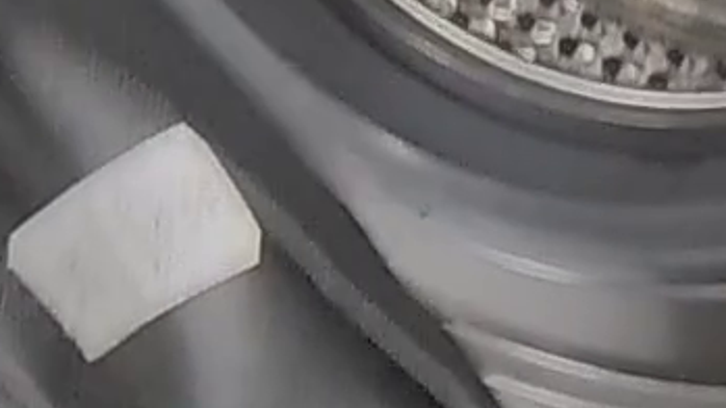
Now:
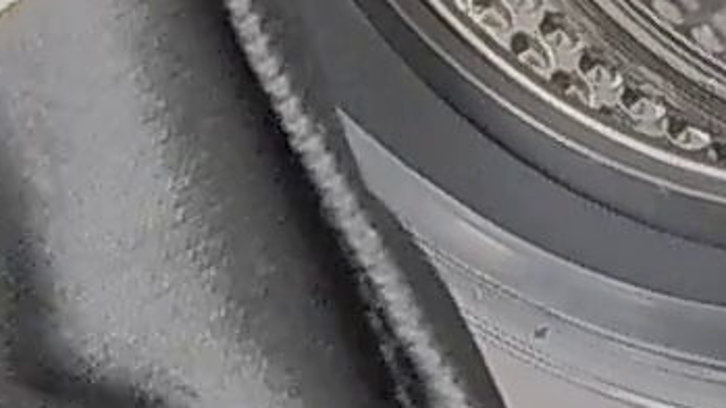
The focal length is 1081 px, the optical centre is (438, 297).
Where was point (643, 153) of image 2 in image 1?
[505, 65]
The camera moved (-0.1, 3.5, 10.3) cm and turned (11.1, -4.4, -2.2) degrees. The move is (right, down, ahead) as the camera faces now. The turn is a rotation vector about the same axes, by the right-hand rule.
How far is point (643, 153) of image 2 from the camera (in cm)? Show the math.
In image 1: (505, 65)
Lens distortion: small
Without the rotation = (505, 65) rotated by (-11.1, 4.4, 2.2) degrees = (591, 281)
Disparity in y = 281 - 153 = 128 px
Pixels from centre = 281 - 297 = -16 px
Depth = (focal length * move down - pixels from centre * move ahead) / disparity = (1081 * 3.5 - (-16) * 10.3) / 128 = (3783.5 - (-164.8)) / 128 = 3948.3 / 128 = 30.8 cm
